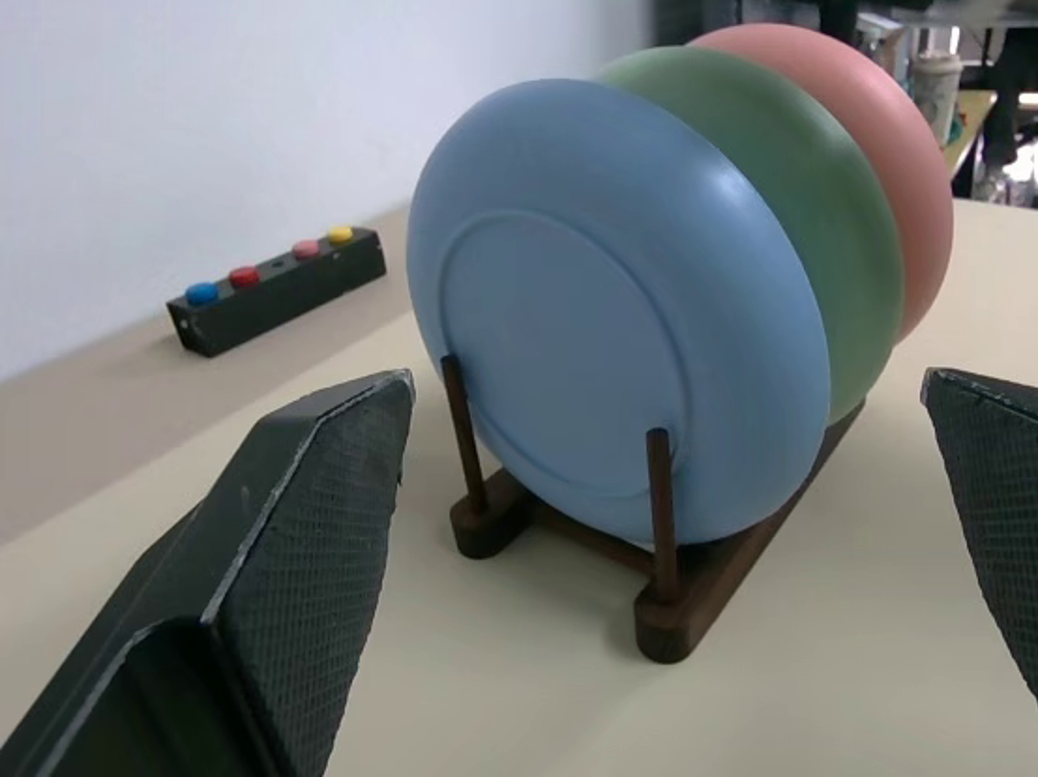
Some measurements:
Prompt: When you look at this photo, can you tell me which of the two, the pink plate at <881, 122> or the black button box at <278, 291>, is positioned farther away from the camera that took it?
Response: black button box

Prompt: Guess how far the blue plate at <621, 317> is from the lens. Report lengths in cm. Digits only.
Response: 23.6

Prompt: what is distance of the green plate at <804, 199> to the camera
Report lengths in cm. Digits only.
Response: 25.5

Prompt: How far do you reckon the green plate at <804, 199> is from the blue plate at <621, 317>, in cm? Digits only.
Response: 7.9

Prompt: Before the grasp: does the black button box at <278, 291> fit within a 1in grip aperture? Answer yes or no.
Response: no

